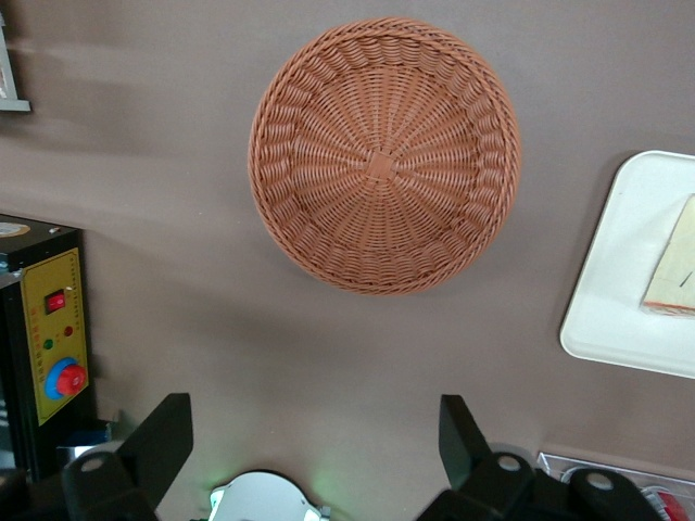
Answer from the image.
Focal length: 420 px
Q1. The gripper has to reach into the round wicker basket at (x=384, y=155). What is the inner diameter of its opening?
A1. 0.274 m

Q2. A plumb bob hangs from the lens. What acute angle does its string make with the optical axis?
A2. 20 deg

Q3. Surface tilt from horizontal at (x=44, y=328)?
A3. 87 deg

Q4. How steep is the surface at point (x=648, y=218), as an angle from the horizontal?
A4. 0 deg

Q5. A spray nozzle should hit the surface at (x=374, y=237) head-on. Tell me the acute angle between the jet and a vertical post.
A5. 0 deg

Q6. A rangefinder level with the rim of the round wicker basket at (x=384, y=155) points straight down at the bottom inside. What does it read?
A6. 0.046 m

